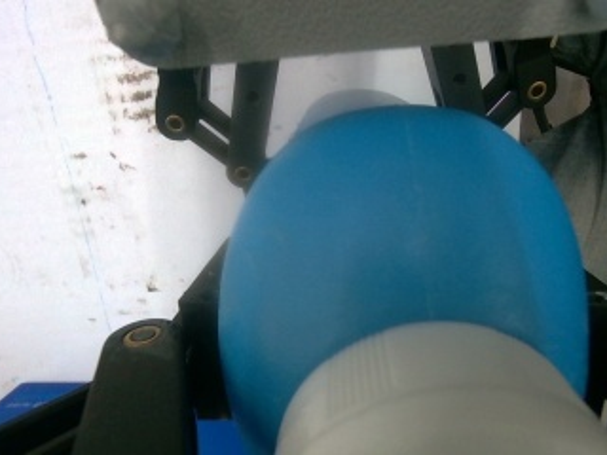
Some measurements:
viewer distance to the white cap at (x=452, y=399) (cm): 5.0
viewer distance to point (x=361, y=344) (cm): 6.6
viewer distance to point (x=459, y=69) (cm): 8.9
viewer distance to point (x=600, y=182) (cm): 36.5
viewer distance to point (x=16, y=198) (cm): 30.5
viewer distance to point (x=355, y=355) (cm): 6.3
